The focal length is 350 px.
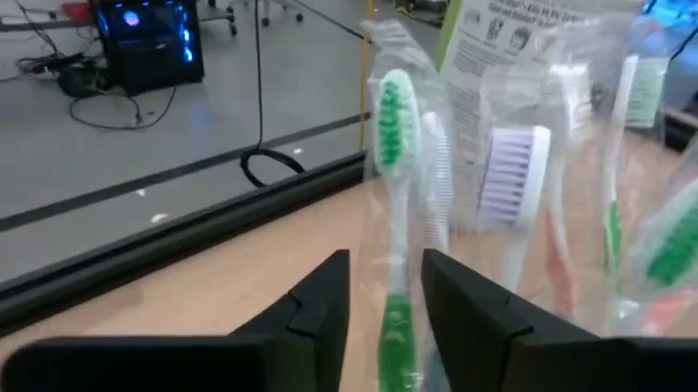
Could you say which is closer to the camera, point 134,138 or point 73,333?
point 73,333

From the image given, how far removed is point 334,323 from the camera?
0.07 m

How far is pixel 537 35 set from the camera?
0.19m

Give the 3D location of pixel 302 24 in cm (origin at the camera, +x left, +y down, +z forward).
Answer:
(45.7, -162.3, 325.9)

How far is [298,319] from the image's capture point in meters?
0.06

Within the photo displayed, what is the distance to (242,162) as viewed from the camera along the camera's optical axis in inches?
57.00

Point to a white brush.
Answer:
(513, 169)

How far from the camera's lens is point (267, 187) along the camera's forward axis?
0.897 ft

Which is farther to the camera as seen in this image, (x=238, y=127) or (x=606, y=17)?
(x=238, y=127)

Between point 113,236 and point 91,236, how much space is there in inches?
2.93

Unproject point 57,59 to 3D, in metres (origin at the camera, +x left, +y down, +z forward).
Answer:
(1.667, -0.793, 1.977)

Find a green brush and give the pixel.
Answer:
[394,163]

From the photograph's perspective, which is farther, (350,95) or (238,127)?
(350,95)

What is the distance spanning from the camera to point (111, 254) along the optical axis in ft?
0.69

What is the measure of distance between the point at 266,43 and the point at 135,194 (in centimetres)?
188.4

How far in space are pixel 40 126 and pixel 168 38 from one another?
0.78m

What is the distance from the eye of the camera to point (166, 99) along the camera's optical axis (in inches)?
77.63

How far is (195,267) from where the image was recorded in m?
0.23

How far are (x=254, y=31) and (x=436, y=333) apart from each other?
3315 millimetres
